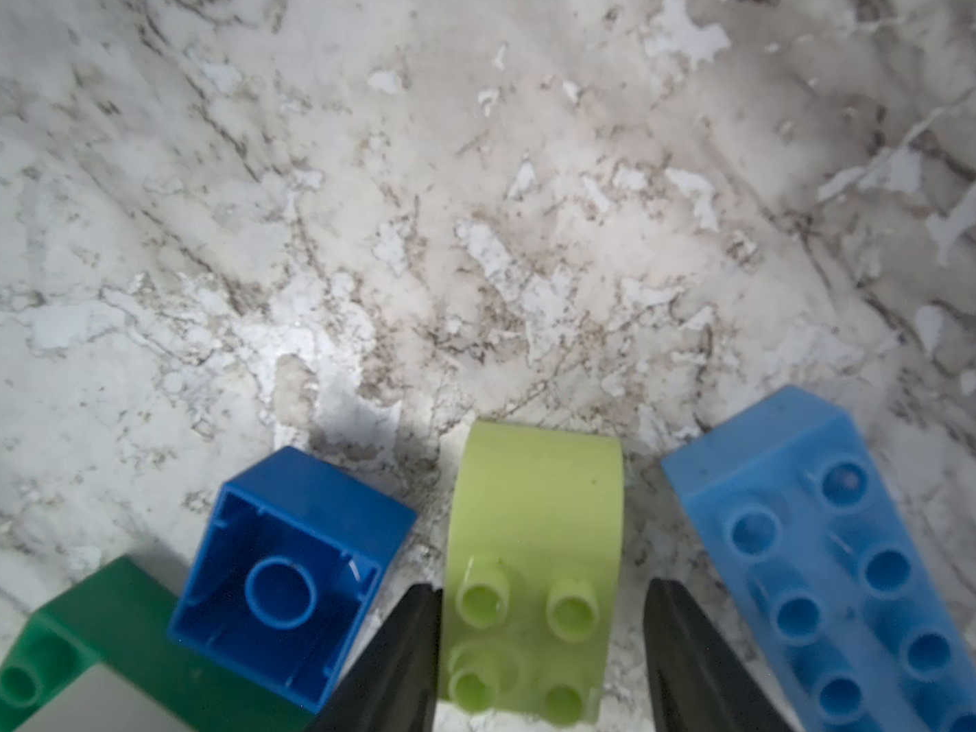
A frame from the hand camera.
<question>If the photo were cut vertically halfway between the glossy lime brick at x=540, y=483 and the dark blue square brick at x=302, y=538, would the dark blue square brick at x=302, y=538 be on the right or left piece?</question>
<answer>left</answer>
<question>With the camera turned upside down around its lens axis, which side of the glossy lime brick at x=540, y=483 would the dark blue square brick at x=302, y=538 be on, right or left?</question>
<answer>right</answer>
